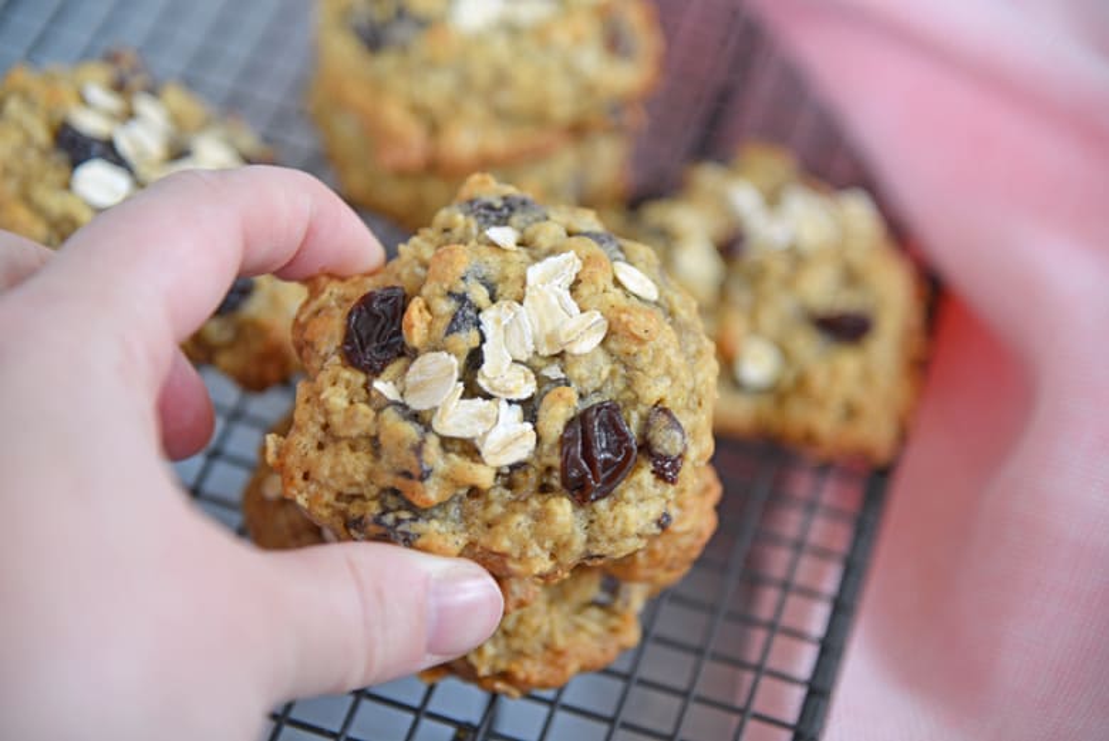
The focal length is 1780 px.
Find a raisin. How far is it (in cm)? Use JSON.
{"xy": [596, 452], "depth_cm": 25.2}
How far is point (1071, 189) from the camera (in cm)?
35.2
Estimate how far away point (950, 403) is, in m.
0.37
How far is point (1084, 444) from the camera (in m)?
0.31
